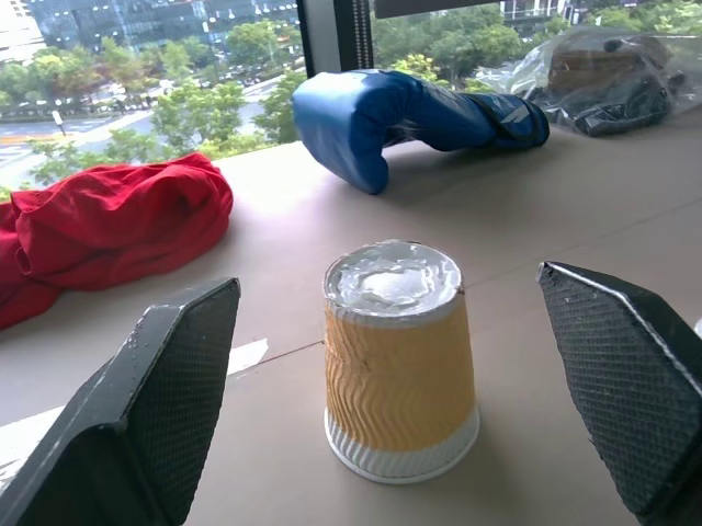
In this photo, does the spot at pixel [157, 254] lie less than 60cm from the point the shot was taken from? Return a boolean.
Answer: true
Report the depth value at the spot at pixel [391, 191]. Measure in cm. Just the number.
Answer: 42.0
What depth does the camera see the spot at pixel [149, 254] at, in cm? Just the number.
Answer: 34.5
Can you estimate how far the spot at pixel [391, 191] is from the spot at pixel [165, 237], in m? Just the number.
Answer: 0.209
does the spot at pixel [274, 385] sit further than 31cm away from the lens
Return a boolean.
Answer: false
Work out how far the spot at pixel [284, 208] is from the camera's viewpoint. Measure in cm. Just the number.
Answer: 42.5
